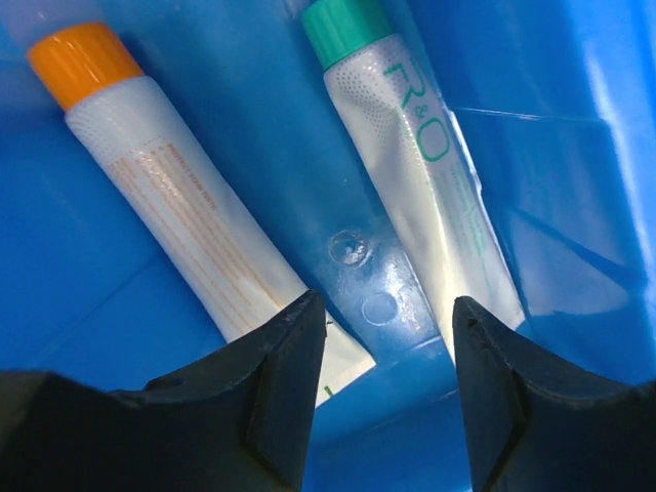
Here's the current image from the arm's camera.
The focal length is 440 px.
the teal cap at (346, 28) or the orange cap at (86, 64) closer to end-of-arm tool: the teal cap
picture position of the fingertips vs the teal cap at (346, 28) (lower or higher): lower
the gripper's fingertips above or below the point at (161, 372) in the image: above
